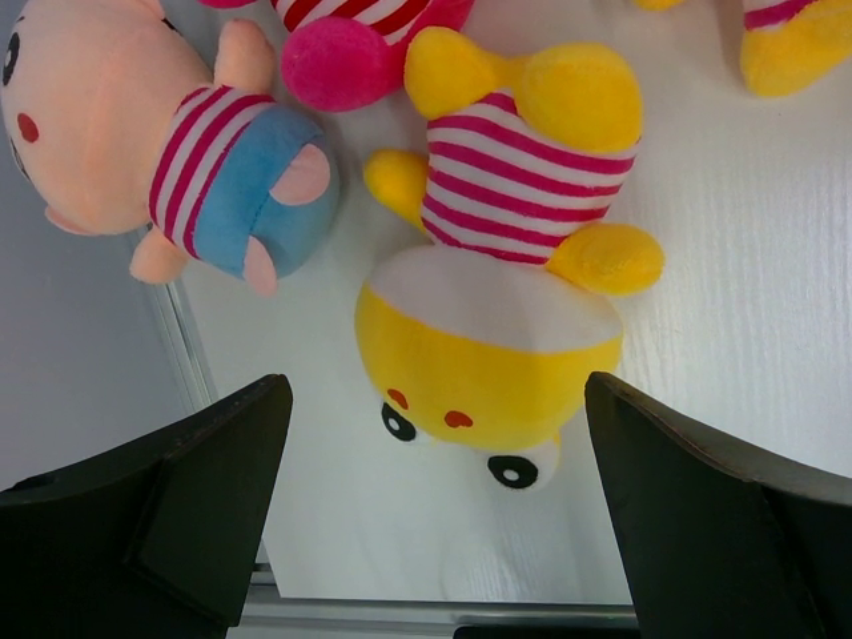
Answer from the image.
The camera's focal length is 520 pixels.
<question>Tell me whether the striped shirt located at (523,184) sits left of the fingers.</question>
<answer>no</answer>
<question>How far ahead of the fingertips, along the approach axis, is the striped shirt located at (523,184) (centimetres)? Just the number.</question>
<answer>8.5</answer>
